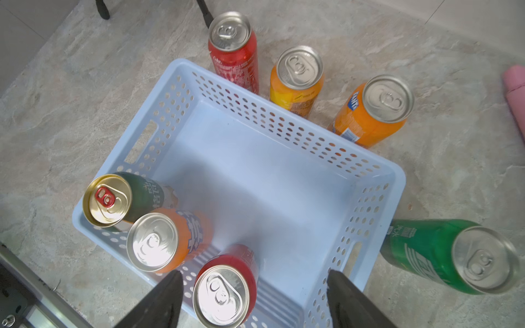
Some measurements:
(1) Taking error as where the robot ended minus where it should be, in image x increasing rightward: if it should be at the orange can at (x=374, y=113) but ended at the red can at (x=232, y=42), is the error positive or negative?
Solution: Negative.
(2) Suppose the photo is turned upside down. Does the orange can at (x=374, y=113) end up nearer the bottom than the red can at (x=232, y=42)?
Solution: No.
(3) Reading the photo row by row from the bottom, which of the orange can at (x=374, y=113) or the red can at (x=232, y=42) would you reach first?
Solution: The orange can.
